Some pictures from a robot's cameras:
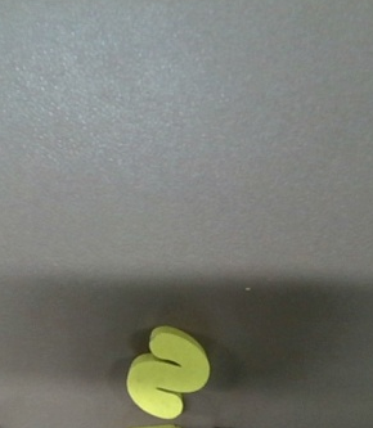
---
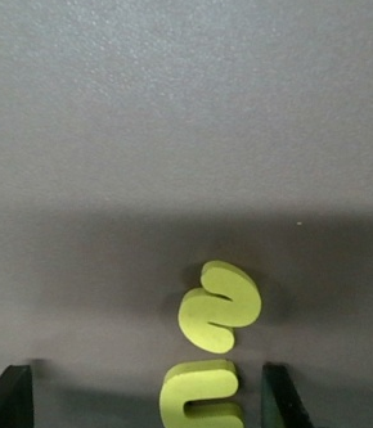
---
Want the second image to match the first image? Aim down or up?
Up
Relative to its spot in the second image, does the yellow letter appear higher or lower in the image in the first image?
Lower
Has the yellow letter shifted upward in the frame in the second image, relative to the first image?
Yes
